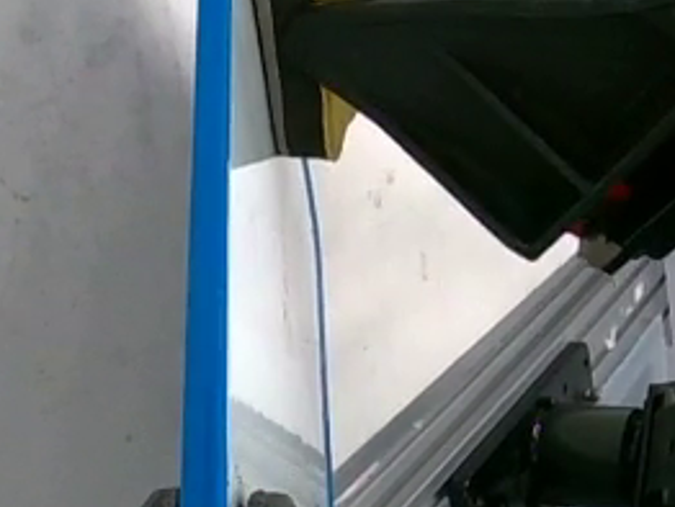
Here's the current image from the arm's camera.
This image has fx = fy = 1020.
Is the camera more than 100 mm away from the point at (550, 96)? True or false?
true
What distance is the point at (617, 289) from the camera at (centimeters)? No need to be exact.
The depth is 76 cm.
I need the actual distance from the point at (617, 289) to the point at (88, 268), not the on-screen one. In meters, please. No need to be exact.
~0.52 m
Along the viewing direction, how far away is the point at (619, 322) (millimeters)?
Looks like 763 mm.
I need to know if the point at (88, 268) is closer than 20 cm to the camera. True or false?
false
